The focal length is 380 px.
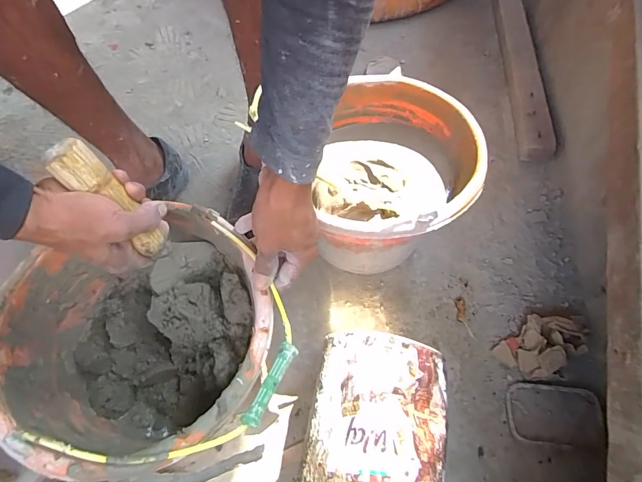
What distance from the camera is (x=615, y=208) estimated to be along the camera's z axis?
39.7 centimetres

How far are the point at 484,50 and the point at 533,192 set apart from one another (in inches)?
16.93

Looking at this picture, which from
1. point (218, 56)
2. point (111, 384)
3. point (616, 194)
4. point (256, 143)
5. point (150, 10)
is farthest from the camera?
point (150, 10)

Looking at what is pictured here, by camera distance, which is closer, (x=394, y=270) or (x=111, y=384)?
(x=111, y=384)

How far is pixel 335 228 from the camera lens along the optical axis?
0.441 m

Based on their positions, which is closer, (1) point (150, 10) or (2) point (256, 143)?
(2) point (256, 143)

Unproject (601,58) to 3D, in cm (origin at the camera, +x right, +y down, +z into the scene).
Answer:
(46.2, -30.1, 63.5)

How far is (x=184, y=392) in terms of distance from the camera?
1.588ft

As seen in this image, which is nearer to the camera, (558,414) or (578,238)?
(558,414)

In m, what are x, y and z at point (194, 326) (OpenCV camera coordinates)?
(-0.146, 0.099, 0.446)

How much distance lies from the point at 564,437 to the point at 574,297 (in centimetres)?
21.1

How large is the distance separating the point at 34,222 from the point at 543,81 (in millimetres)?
913

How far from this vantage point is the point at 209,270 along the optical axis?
1.577ft

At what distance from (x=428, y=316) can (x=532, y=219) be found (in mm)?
270

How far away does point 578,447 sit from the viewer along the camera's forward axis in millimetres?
486

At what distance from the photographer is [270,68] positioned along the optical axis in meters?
0.304

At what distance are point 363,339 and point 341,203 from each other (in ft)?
0.607

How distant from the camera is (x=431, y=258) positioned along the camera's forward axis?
63.7 cm

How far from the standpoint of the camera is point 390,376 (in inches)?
15.73

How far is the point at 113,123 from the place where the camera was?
535 mm

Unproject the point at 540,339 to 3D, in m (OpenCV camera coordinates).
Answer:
(0.308, 0.138, 0.541)

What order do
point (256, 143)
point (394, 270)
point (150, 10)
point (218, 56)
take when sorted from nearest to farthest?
point (256, 143) < point (394, 270) < point (218, 56) < point (150, 10)

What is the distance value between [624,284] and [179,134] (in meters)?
0.756
